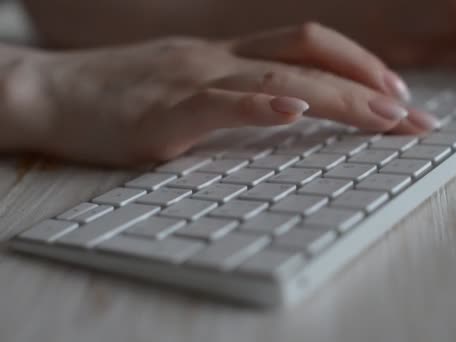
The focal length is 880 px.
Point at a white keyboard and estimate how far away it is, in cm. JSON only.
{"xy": [279, 199], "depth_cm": 34.4}
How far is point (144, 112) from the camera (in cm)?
42.6
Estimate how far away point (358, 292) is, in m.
0.303
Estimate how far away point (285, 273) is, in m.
0.293
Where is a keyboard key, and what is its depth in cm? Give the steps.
Location: (152, 248)
Edge pixels: (99, 245), (202, 247)
Size in the image = sqrt((202 - 99)**2 + (247 - 245)**2) = 103 px
True size ~ 3.7 cm
Depth = focal length * true size / size in the image = 880 * 3.7 / 103 = 31.6 cm
